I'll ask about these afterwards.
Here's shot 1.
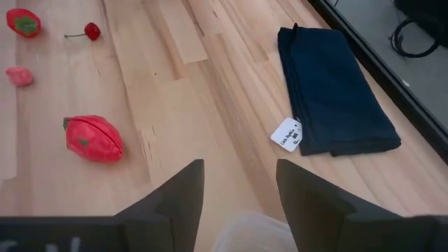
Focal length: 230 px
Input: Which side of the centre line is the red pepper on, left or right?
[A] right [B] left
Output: B
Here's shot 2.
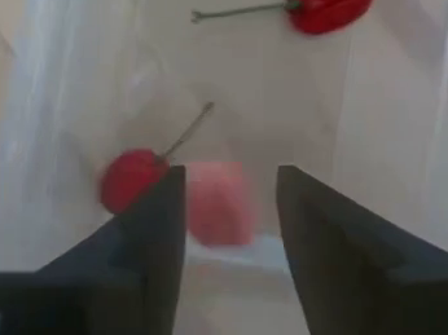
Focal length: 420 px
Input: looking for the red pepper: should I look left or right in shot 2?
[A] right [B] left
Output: A
